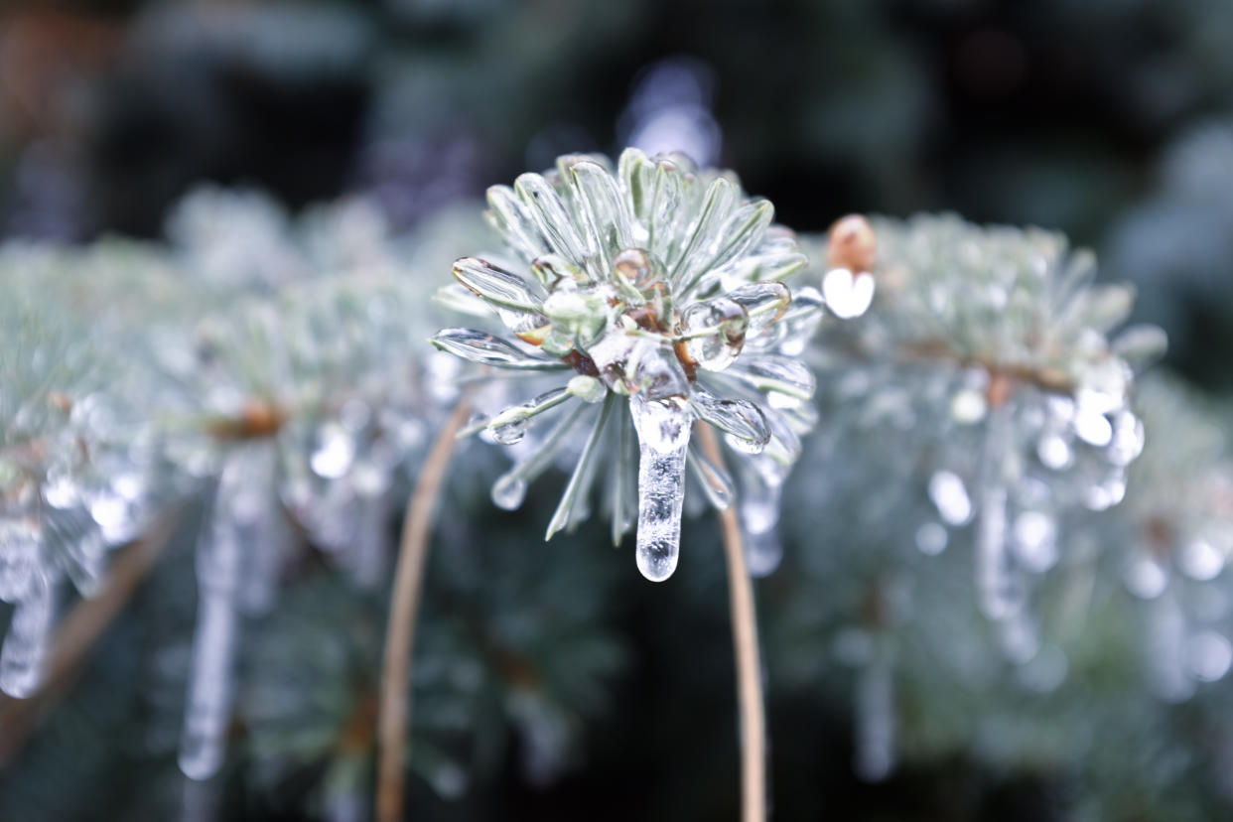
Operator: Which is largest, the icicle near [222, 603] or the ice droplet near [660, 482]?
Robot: When sizing up the icicle near [222, 603] and the ice droplet near [660, 482], the larger one is the icicle.
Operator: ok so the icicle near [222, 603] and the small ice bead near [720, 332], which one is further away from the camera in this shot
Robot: Given the icicle near [222, 603] and the small ice bead near [720, 332], the farther one from the lens is the icicle.
